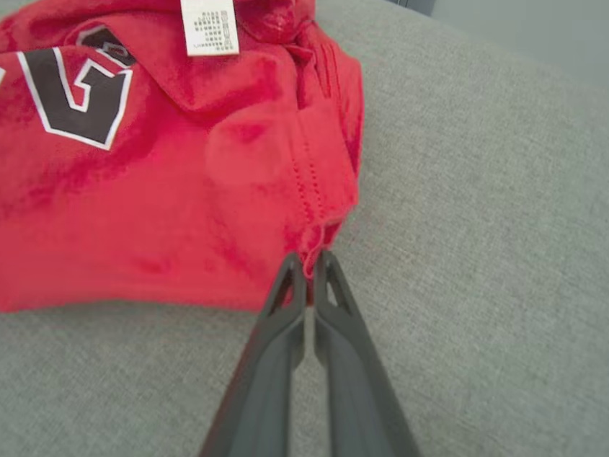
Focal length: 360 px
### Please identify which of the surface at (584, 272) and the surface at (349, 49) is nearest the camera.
the surface at (584, 272)

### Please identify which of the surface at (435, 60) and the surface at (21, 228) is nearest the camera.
the surface at (21, 228)

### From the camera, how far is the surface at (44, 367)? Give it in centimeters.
about 15.7 cm

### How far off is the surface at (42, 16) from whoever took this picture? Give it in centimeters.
about 16.3 cm

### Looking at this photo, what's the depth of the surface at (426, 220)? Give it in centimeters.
about 18.2 cm

